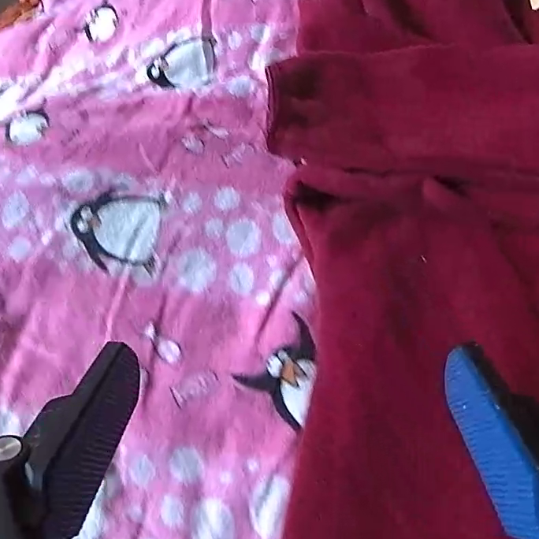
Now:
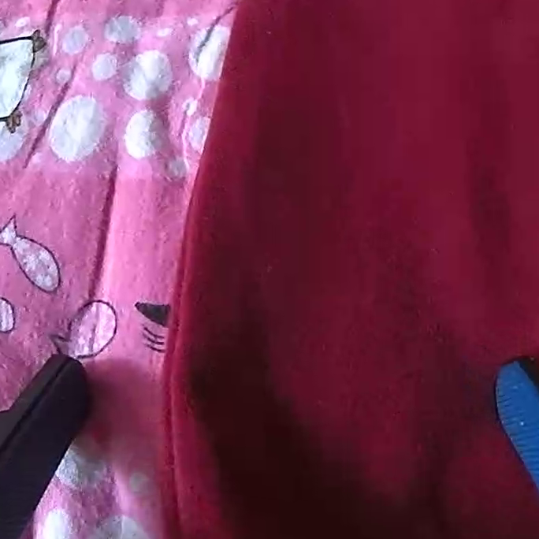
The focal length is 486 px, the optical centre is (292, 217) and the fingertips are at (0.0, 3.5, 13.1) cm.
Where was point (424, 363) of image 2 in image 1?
out of view
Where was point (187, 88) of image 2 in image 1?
out of view
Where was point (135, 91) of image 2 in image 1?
out of view
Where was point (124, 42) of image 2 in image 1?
[189, 483]
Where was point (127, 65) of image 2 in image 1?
[193, 512]
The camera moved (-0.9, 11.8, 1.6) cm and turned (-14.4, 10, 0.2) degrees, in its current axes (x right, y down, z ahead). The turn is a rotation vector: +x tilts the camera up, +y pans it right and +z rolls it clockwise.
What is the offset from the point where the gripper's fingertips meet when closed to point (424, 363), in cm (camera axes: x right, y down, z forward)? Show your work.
Same point in image 1: out of view, so can't triangulate
Estimated depth: about 10.4 cm
Right of the camera: about 3.0 cm
Down from the camera: about 3.3 cm
From the fingertips = (right, down, depth) - fingertips = (3.0, 3.3, 10.4) - (0.0, 3.5, 13.1) = (3.0, -0.2, -2.7) cm
Between the fingers? maybe
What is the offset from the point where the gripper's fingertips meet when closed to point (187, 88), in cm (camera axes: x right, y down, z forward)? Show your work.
Same point in image 1: out of view, so can't triangulate
Estimated depth: about 14.6 cm
Right of the camera: about -3.3 cm
Down from the camera: about -4.0 cm
From the fingertips = (right, down, depth) - fingertips = (-3.3, -4.0, 14.6) - (0.0, 3.5, 13.1) = (-3.3, -7.5, 1.5) cm
Between the fingers? no
